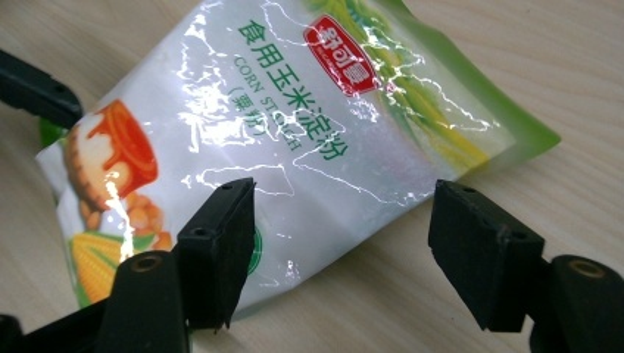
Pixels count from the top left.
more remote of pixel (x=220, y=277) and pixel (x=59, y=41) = Pixel (x=59, y=41)
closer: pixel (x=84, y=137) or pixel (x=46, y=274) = Pixel (x=84, y=137)
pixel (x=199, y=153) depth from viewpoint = 4.6 in
